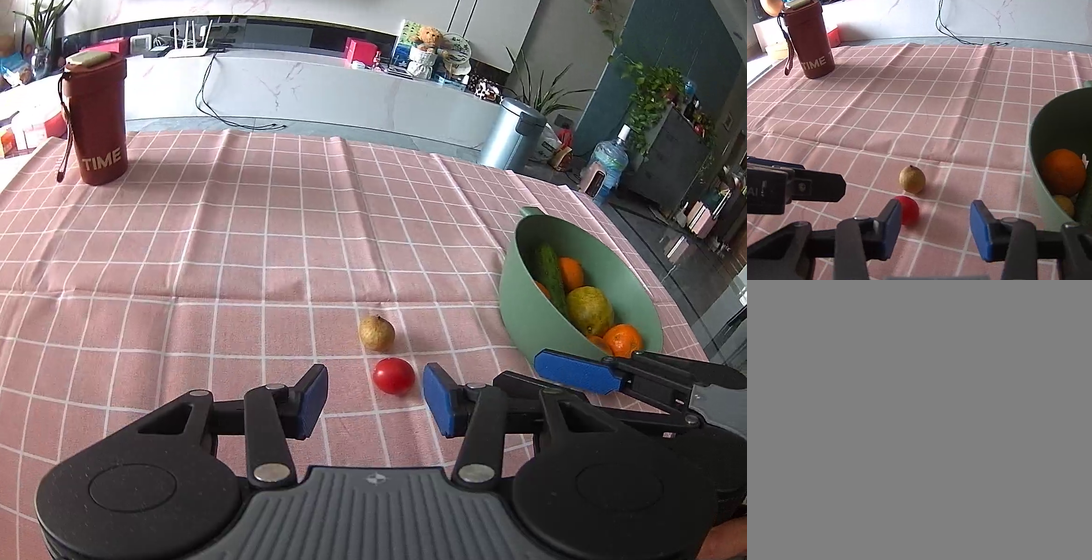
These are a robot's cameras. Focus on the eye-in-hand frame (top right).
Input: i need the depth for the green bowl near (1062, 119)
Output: 241 mm, roughly.
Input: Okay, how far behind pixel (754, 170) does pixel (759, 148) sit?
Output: by 285 mm
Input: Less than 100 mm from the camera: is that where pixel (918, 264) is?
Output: No
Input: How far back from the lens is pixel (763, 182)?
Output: Roughly 110 mm from the viewpoint.
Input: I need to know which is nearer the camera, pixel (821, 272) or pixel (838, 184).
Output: Pixel (838, 184) is nearer the lens.
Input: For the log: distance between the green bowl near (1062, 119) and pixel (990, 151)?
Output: approx 91 mm
